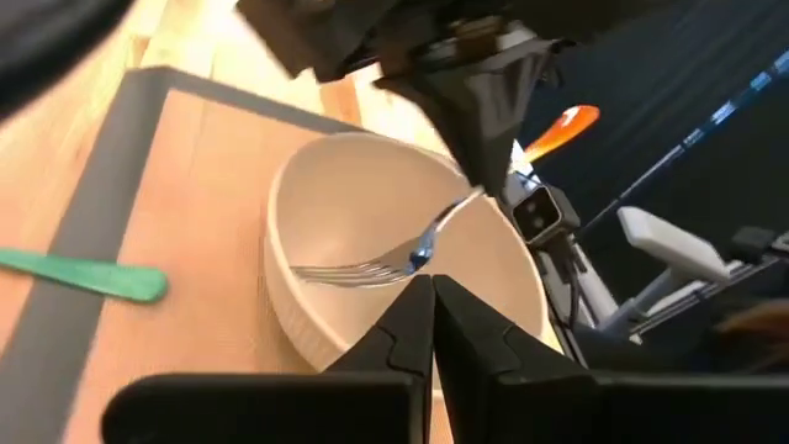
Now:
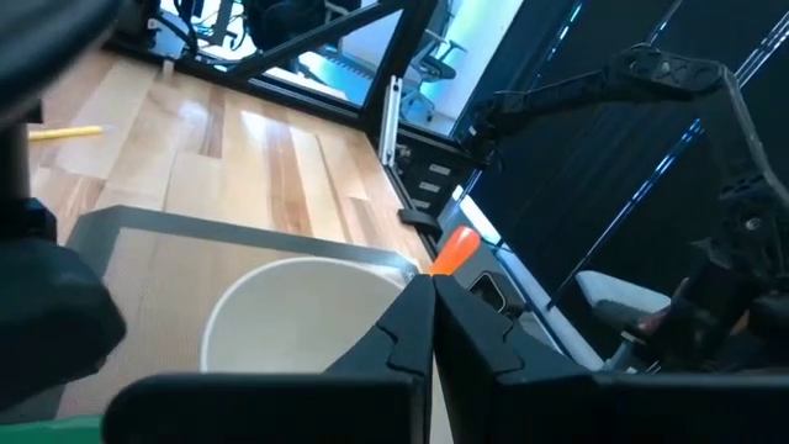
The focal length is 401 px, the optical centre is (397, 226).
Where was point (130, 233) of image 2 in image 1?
[178, 97]
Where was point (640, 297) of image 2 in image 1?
[684, 241]
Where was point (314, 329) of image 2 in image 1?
[368, 215]
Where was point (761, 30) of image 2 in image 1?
out of view
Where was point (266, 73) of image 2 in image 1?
out of view
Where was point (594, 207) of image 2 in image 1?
[643, 146]
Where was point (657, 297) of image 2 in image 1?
[701, 243]
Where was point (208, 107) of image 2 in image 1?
out of view
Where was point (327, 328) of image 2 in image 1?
[381, 215]
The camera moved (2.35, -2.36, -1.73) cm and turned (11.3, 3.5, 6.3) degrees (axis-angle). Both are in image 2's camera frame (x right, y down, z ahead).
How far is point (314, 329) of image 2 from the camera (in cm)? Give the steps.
In image 1: (368, 215)
Lens distortion: small
With the camera's turn undone = (368, 215) rotated by (-11.3, -3.5, -6.3) degrees = (346, 300)
Shift in x = 346 - 314 = 32 px
Pixels from centre = 346 - 397 = -51 px
Depth = (focal length · move right - pixels from centre · move ahead) / shift = (401 · 2.35 - (-51) · (-1.73)) / 32 = (942.35 - 88.23) / 32 = 854.12 / 32 = 26.7 cm
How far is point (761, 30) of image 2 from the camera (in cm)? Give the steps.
In image 1: out of view, so can't triangulate
Depth ≈ 153.9 cm
